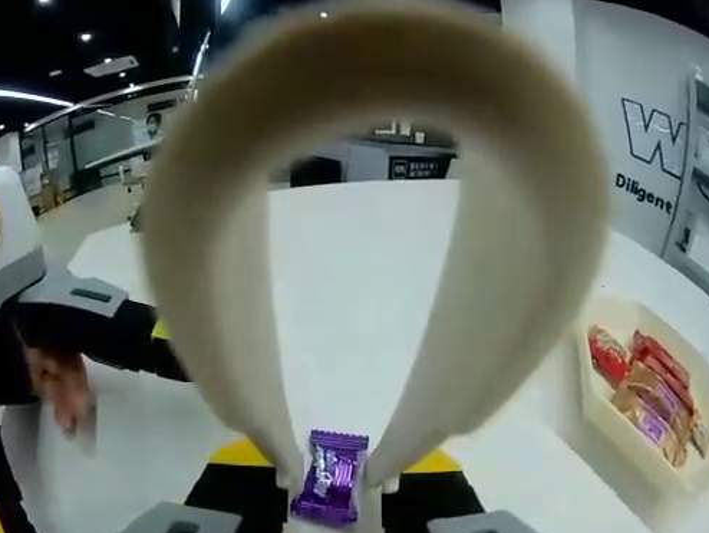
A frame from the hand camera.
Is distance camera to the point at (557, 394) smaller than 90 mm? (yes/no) no
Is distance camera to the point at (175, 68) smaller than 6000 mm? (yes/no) yes
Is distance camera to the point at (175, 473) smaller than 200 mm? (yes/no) yes
